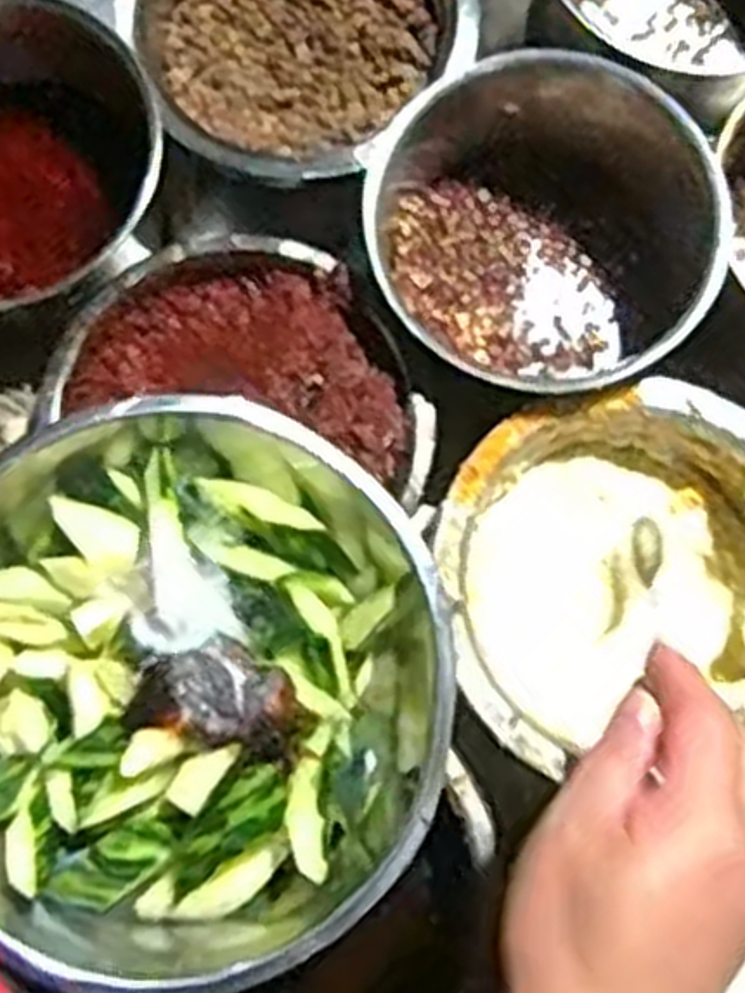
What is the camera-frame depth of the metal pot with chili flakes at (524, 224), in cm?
61.1
